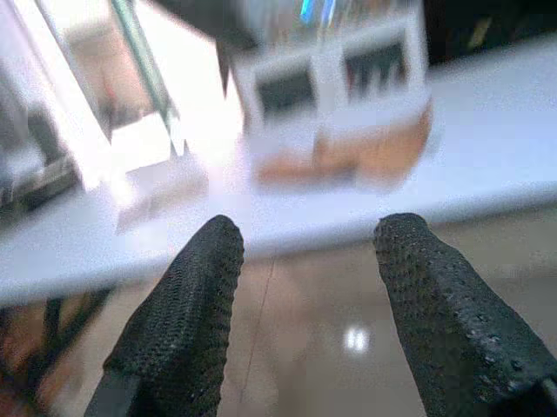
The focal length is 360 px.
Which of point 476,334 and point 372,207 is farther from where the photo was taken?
point 372,207

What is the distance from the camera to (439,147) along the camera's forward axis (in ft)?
1.388

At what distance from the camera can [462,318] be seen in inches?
2.39

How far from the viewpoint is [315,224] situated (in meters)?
0.352

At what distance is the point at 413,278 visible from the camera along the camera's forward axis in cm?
7.8

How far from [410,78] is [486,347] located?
138.3 cm

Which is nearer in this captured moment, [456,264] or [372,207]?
[456,264]

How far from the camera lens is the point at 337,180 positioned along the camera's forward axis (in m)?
0.424

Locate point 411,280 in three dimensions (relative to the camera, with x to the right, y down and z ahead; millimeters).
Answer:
(30, 16, 80)

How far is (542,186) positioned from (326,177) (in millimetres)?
217

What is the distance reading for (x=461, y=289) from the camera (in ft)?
0.212

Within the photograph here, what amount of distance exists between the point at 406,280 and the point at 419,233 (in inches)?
0.46

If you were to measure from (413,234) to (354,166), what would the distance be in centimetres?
34.2

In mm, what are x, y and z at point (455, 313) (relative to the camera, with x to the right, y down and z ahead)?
(31, 18, 62)

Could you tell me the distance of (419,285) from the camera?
7.5 centimetres

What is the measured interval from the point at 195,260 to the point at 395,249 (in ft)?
0.160

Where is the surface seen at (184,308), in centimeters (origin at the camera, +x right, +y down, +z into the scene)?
(-1.7, 1.8, 6.4)

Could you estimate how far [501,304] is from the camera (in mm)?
61

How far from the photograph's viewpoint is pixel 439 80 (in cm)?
76.8

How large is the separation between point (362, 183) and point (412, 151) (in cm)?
7.9
